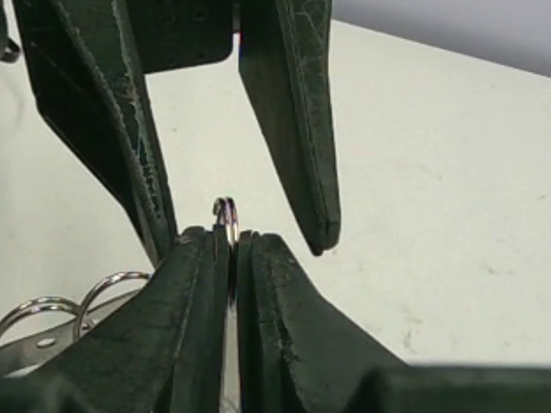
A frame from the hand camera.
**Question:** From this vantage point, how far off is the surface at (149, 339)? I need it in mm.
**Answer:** 92 mm from the camera.

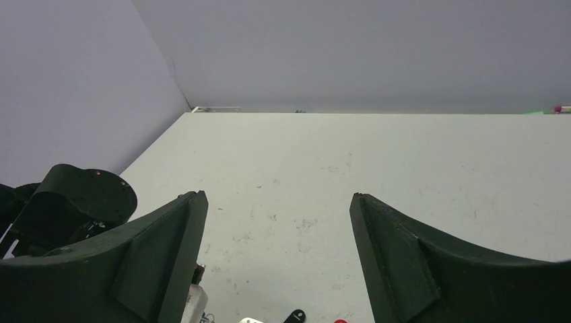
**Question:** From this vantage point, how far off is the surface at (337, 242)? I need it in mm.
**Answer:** 475 mm from the camera.

